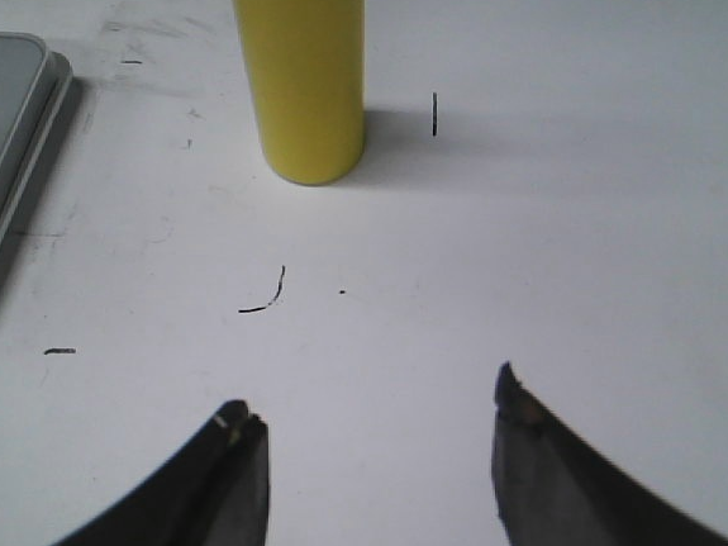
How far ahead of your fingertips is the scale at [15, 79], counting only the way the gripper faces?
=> 11 in forward.
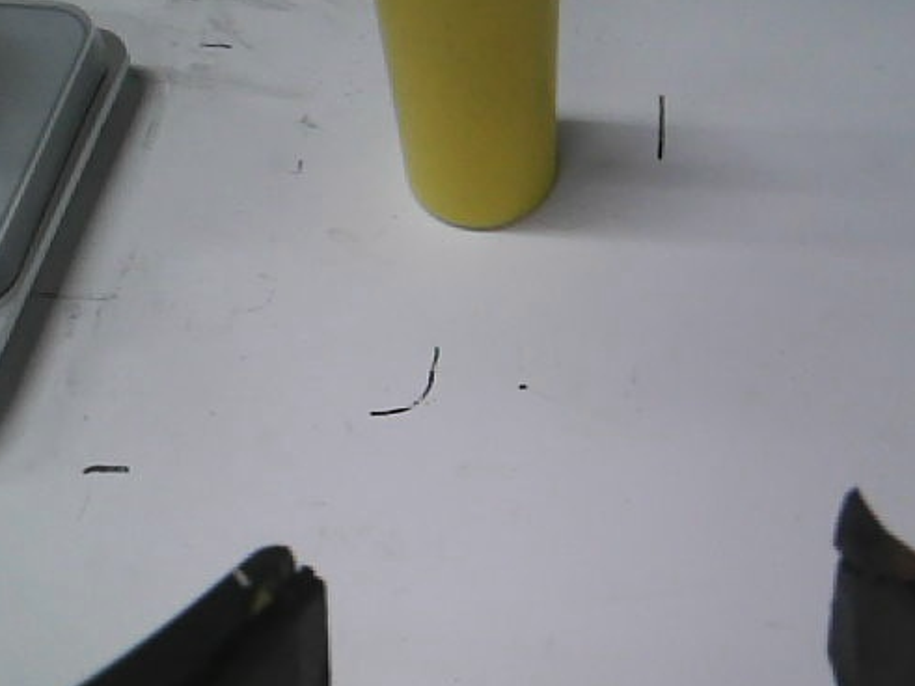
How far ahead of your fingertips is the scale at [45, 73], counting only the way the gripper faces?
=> 11 in forward.
